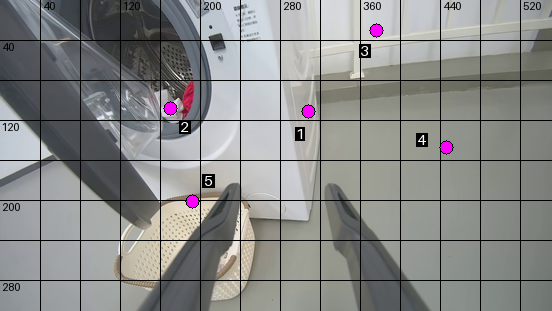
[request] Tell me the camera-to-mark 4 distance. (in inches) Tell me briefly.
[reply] Around 27.5 inches.
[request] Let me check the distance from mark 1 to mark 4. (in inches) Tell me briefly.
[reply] ~19.9 inches
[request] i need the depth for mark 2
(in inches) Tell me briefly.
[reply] It's about 20.3 inches away.
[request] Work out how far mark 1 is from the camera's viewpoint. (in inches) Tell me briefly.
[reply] 23.4 inches.
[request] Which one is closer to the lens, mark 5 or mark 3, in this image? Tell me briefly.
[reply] Mark 5 is the nearer one.
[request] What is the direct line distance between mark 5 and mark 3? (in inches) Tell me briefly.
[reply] Estimated: 46.4 inches.
